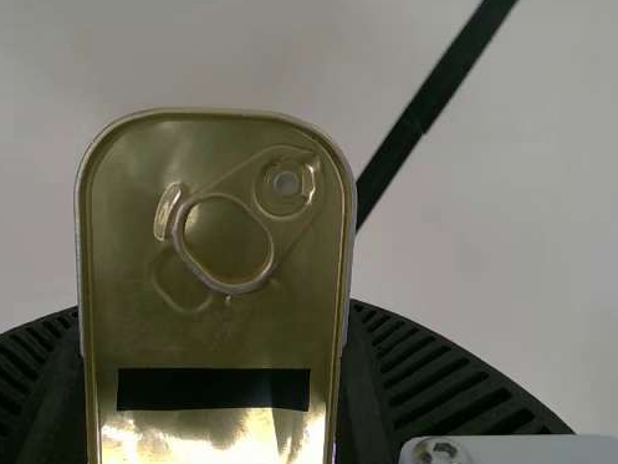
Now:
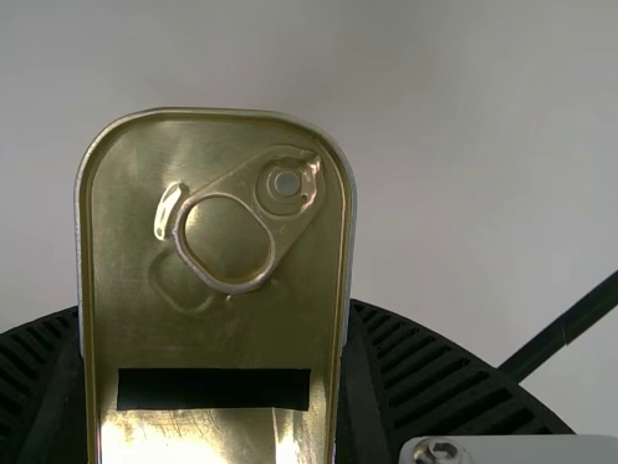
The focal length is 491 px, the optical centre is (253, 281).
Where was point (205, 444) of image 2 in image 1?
moved
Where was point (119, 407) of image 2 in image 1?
moved
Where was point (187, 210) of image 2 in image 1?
moved
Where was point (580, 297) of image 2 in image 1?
[426, 79]
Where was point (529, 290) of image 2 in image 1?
[366, 86]
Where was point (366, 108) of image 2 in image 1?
out of view
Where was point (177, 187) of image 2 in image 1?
moved
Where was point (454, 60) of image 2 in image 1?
out of view
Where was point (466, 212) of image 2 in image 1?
[268, 20]
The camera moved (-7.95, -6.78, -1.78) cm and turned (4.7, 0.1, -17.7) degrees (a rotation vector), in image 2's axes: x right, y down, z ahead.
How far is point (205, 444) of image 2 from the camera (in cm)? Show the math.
Same point in image 1: it moved, so can't triangulate
Depth by eye ≈ 10.3 cm
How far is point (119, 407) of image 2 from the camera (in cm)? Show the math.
Same point in image 1: it moved, so can't triangulate
Depth by eye ≈ 10.1 cm
